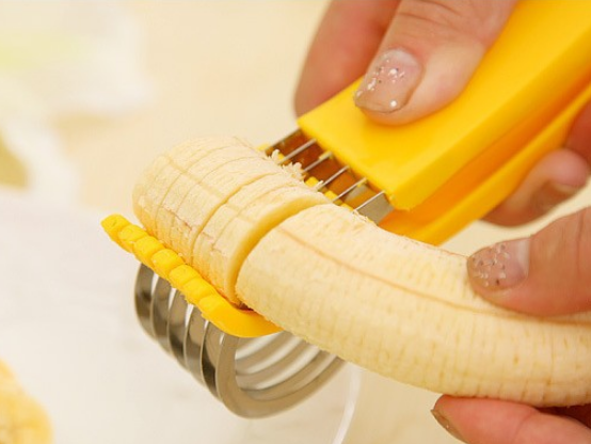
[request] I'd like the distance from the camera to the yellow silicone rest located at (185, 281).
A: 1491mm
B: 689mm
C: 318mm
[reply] C
